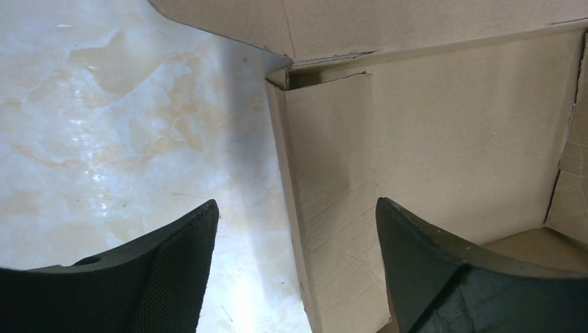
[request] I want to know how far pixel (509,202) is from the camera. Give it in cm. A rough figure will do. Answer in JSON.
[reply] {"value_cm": 27}
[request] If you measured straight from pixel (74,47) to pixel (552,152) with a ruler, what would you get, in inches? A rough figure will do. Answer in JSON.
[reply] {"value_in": 14}
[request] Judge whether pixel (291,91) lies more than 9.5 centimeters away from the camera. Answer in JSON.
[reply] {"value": true}
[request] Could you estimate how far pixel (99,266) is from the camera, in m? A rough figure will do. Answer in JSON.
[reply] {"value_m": 0.07}
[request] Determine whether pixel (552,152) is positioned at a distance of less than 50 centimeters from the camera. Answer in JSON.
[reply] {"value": true}
